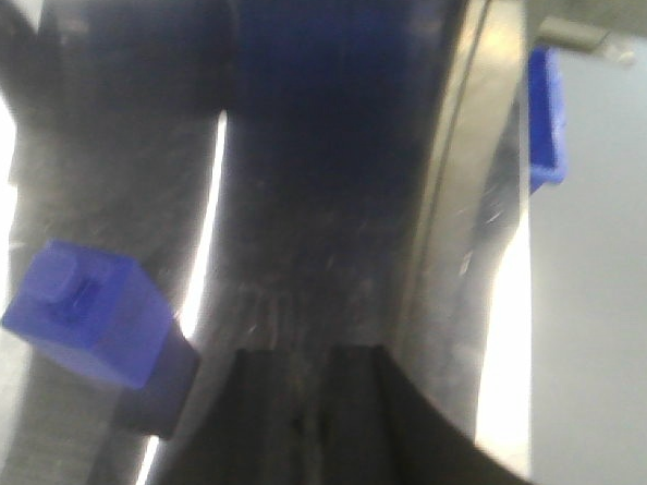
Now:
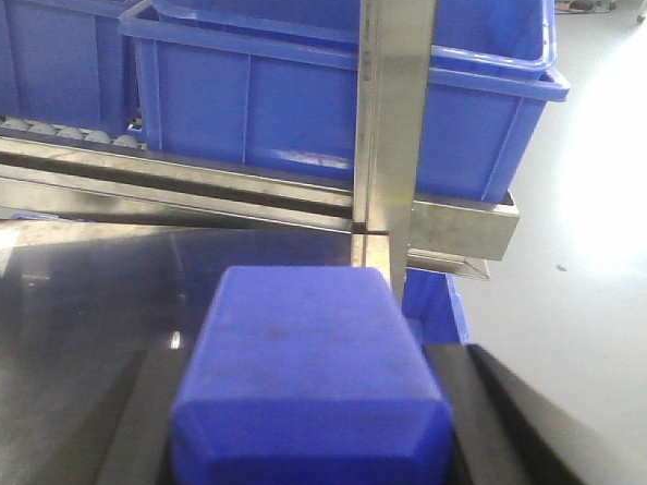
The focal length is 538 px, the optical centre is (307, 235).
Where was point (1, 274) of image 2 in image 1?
[35, 21]
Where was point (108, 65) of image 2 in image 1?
out of view
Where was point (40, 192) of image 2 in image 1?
out of view
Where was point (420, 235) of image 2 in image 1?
[559, 0]
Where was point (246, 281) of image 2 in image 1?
moved
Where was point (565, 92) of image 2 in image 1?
out of view
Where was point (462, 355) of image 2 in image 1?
on the gripper
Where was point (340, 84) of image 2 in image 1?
out of view
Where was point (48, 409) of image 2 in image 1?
[103, 198]
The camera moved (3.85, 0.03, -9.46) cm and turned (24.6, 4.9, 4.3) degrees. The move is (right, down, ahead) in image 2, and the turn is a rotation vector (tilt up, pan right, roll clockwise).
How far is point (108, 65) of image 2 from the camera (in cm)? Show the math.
Match in image 1: out of view, so can't triangulate
Depth ≈ 65.6 cm
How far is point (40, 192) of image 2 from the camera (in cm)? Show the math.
Match in image 1: out of view, so can't triangulate
Depth ≈ 61.6 cm
